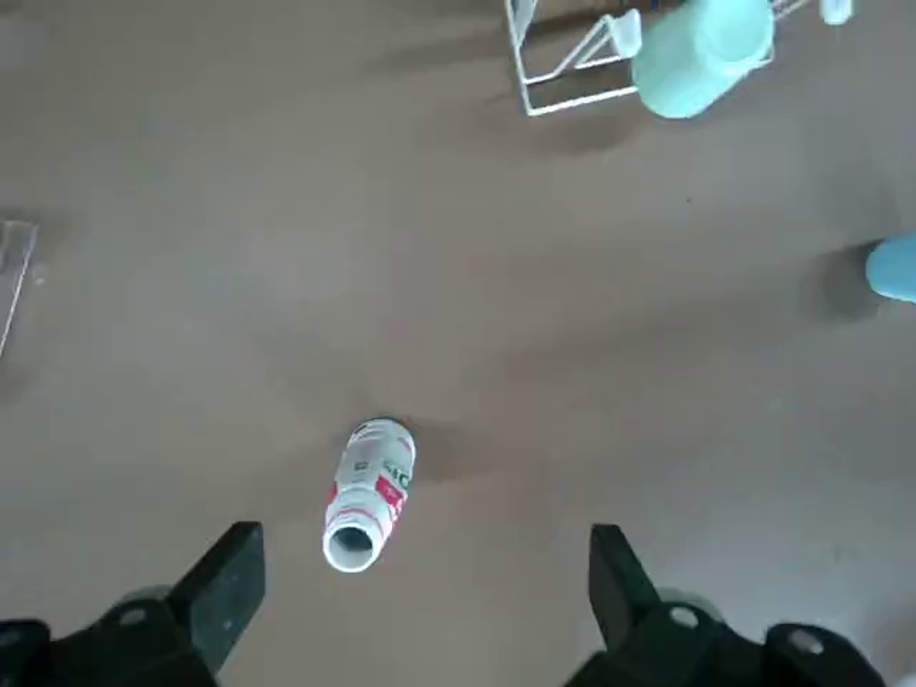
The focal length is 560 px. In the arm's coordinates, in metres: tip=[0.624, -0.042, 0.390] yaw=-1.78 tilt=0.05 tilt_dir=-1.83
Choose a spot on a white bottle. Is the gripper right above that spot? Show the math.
White bottle: at (374, 478)
Going straight down, the gripper lands at: (440, 351)
Gap right in the image ≈ -0.050 m
Gap up in the image ≈ -0.079 m
Image right, in the arm's axes = (cos(yaw), sin(yaw)) = (cos(-1.78), sin(-1.78)) = (-0.208, -0.978)
Image up, in the arm's axes = (-sin(yaw), cos(yaw)) = (0.978, -0.208)
Move = gap right * image right + gap up * image up = -0.050 * (-0.208, -0.978) + (-0.079) * (0.978, -0.208) = (-0.067, 0.065) m
New position = tip + move = (0.624, -0.042) + (-0.067, 0.065) = (0.557, 0.023) m
Distance to move = sqrt((-0.067)^2 + 0.065^2) = 0.093 m
Lined up (within 0.02 m)? 0.093 >= 0.02, so no
